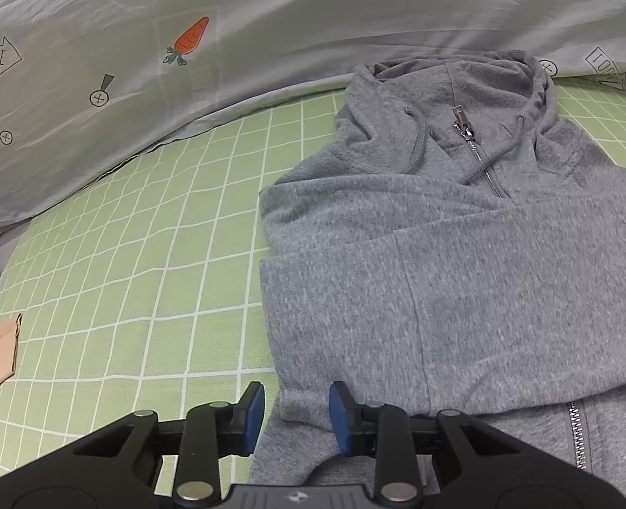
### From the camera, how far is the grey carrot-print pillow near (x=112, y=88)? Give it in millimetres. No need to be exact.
354 mm

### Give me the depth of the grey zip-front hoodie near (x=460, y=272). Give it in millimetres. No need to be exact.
176 mm

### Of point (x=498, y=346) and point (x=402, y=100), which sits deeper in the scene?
Point (x=402, y=100)

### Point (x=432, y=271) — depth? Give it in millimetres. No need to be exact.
177 mm

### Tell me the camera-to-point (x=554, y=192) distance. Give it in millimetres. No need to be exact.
196 mm

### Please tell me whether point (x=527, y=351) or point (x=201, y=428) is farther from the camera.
Point (x=527, y=351)

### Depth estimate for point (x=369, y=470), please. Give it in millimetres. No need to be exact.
131 mm

